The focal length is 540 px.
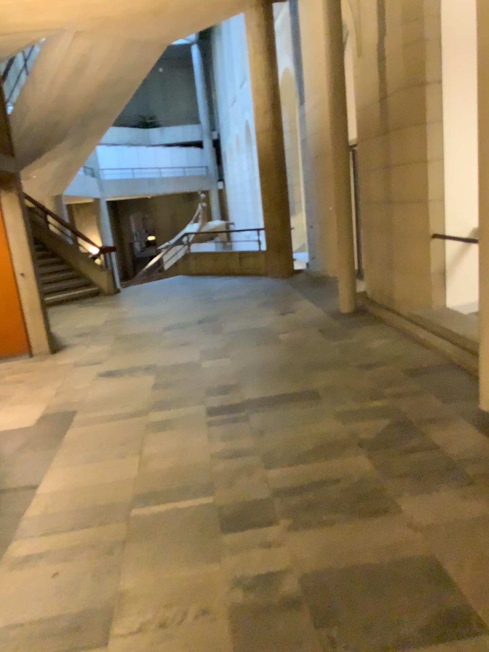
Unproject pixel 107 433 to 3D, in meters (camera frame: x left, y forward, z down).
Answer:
(1.00, 3.92, 0.83)

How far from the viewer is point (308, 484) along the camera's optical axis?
9.69 ft

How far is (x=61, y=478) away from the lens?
3.32 meters

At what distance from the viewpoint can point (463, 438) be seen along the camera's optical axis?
10.8 feet

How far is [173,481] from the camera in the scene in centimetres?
313

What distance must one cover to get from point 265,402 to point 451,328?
2.00 m

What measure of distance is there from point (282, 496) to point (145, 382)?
2414mm

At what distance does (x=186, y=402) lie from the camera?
437 centimetres

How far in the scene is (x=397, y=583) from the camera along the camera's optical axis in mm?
2146

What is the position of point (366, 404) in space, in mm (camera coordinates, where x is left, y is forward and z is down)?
(-908, 3945, 633)

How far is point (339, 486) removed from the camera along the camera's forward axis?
2.90m

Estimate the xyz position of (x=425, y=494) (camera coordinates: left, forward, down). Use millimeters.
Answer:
(-925, 2727, 891)

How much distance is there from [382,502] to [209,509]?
89 centimetres

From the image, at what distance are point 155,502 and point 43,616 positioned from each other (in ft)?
2.81

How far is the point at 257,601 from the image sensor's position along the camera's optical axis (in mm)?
2131

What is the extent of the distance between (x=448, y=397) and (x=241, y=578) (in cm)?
230

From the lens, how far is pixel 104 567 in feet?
7.99

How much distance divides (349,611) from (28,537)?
166cm
